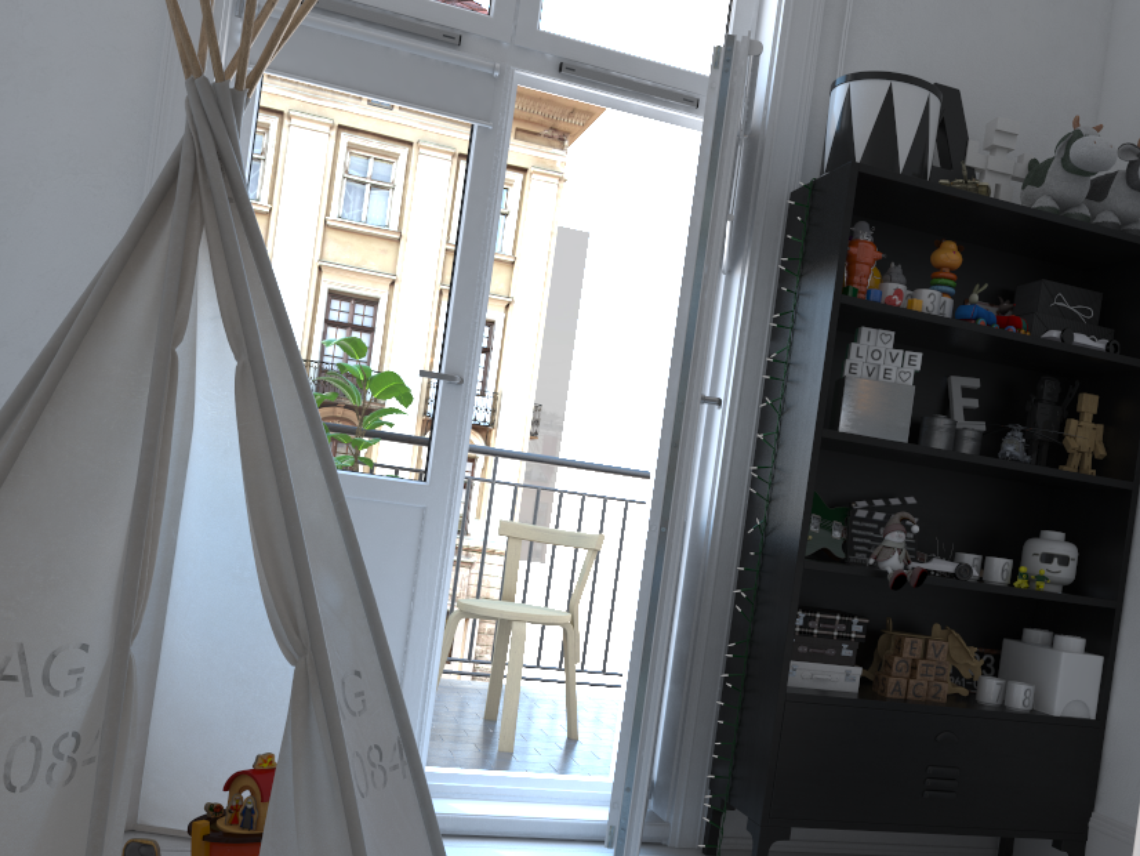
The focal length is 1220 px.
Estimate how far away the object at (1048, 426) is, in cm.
321.1
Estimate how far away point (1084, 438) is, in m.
3.153
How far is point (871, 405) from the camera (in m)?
2.869
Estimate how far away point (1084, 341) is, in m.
3.056
